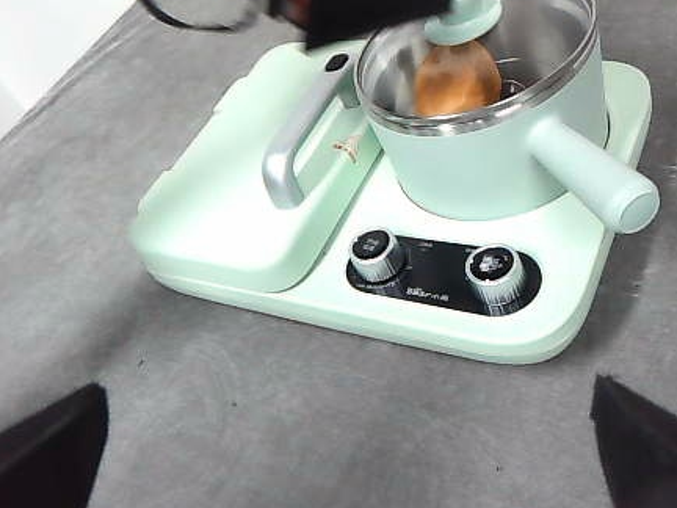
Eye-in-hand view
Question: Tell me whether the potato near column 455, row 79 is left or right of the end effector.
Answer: Right, judging by the image.

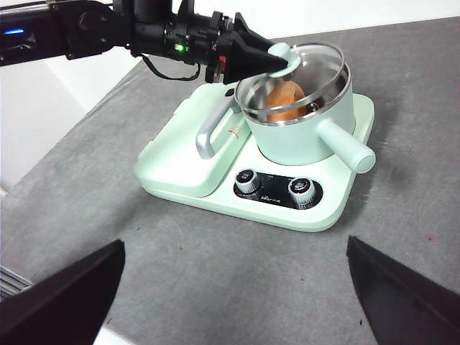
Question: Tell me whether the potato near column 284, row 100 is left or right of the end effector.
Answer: Right, judging by the image.

